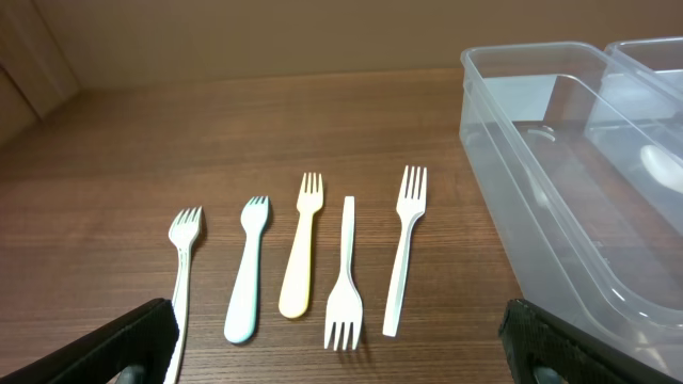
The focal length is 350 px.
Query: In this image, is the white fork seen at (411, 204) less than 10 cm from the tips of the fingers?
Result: no
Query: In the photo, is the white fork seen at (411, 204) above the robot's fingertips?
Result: yes
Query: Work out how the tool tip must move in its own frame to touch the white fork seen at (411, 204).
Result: 6.8 cm to the right, then 8.6 cm down, then 22.6 cm forward
